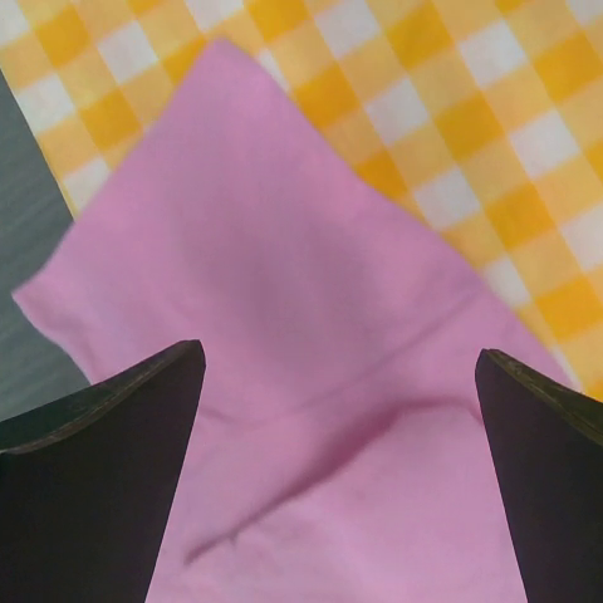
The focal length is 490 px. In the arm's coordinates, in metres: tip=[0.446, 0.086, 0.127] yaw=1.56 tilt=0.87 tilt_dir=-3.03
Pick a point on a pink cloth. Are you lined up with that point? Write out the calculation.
Pink cloth: pixel (337, 483)
Spot straight below the gripper: (367, 333)
Error right in the image ≈ -0.013 m
Error up in the image ≈ -0.074 m
Image right, in the arm's axes = (cos(yaw), sin(yaw)) = (cos(1.56), sin(1.56)) = (0.011, 1.000)
Image up, in the arm's axes = (-sin(yaw), cos(yaw)) = (-1.000, 0.011)
Move = error right × image right + error up × image up = -0.013 × (0.011, 1.000) + (-0.074) × (-1.000, 0.011) = (0.074, -0.014) m
Goal = tip + move = (0.446, 0.086) + (0.074, -0.014) = (0.520, 0.072) m
Length of the move = √(0.074² + (-0.014)²) = 0.075 m
Lined up (within 0.02 m)? 0.075 ≥ 0.02, so no
